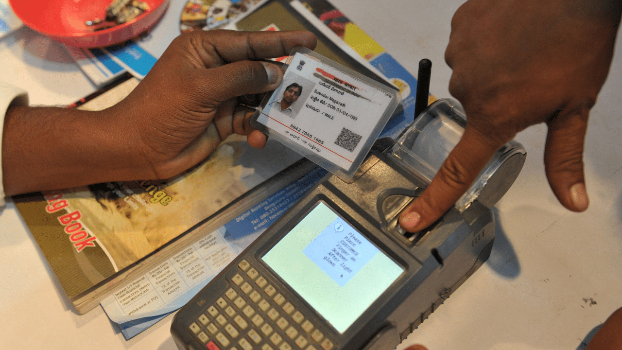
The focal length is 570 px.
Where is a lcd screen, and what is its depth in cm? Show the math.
Location: (333, 266)
Edges: (286, 234), (376, 298)
Size in pixels = √((376 − 286)² + (298 − 234)²) = 110 px
Physical size ≈ 7.0 cm
Distance from the camera = focal length × physical size ÷ size in pixels = 570 × 7.0 ÷ 110 = 36.3 cm
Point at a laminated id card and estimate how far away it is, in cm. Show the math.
Location: (326, 111)
Edges: (268, 94), (381, 129)
Size in pixels = √((381 − 268)² + (129 − 94)²) = 118 px
Physical size ≈ 8.9 cm
Distance from the camera = focal length × physical size ÷ size in pixels = 570 × 8.9 ÷ 118 = 43.0 cm
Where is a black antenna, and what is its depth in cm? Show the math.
Location: (422, 86)
Edges: (415, 118), (426, 59)
Size in pixels = √((426 − 415)² + (118 − 59)²) = 60 px
Physical size ≈ 4.3 cm
Distance from the camera = focal length × physical size ÷ size in pixels = 570 × 4.3 ÷ 60 = 40.9 cm
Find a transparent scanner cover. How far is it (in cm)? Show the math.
Location: (441, 142)
Edges: (406, 128), (512, 182)
Size in pixels = √((512 − 406)² + (182 − 128)²) = 119 px
Physical size ≈ 8.1 cm
Distance from the camera = focal length × physical size ÷ size in pixels = 570 × 8.1 ÷ 119 = 38.8 cm
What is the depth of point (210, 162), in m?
0.48
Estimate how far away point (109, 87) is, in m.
0.51
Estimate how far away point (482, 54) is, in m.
0.35
